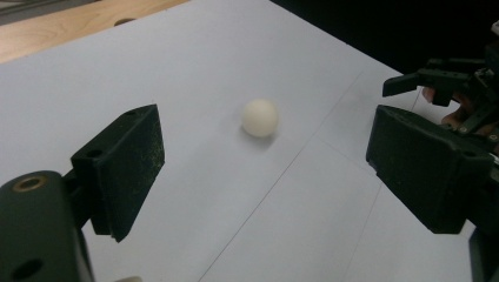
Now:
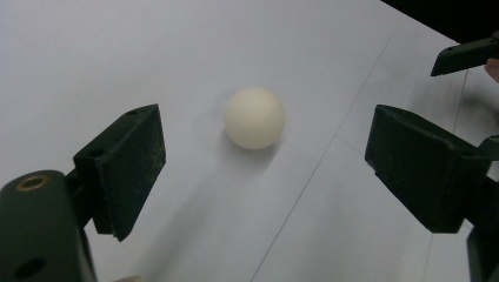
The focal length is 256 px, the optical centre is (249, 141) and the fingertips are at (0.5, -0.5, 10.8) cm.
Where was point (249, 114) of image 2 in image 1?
[257, 113]
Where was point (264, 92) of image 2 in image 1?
[266, 101]
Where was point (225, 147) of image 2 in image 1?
[241, 137]
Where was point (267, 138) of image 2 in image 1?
[268, 127]
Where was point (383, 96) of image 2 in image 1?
[350, 112]
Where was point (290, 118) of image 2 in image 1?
[283, 120]
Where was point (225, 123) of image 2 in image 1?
[242, 121]
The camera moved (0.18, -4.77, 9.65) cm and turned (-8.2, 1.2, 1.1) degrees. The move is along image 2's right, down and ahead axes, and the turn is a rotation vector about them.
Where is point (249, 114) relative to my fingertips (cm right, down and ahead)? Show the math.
In image 1: (257, 113)
Lens distortion: small
With the camera's turn undone = (257, 113) rotated by (8.2, -1.2, -1.1) degrees = (251, 75)
Shift in y = 75 − 114 = -39 px
Pixels from centre = 75 − 141 = -66 px
Depth = (focal length × move down − pixels from centre × move ahead) / shift = (256 × (-4.77) − (-66) × 9.65) / (-39) = (-1221.12 − (-636.9)) / (-39) = -584.22 / (-39) = 15.0 cm
Right of the camera = (x − centre x) × depth / focal length = (249 − 249) × 15.0 / 256 = 0.0 cm
Down from the camera = (y − centre y) × depth / focal length = (114 − 141) × 15.0 / 256 = -1.6 cm
Offset = (right, down, depth) − fingertips = (0.0, -1.6, 15.0) − (0.5, -0.5, 10.8) = (-0.5, -1.1, 4.2) cm
Would closing now pinch that exact spot? no
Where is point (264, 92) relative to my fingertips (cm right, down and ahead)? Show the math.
In image 1: (266, 101)
Lens distortion: small
With the camera's turn undone = (266, 101) rotated by (8.2, -1.2, -1.1) degrees = (260, 62)
Shift in y = 62 − 92 = -30 px
Pixels from centre = 62 − 141 = -79 px
Depth = (focal length × move down − pixels from centre × move ahead) / shift = (256 × (-4.77) − (-79) × 9.65) / (-30) = (-1221.12 − (-762.35)) / (-30) = -458.77 / (-30) = 15.3 cm
Right of the camera = (x − centre x) × depth / focal length = (264 − 249) × 15.3 / 256 = 0.9 cm
Down from the camera = (y − centre y) × depth / focal length = (92 − 141) × 15.3 / 256 = -2.9 cm
Offset = (right, down, depth) − fingertips = (0.9, -2.9, 15.3) − (0.5, -0.5, 10.8) = (0.4, -2.4, 4.5) cm
Would closing now pinch that exact spot? no
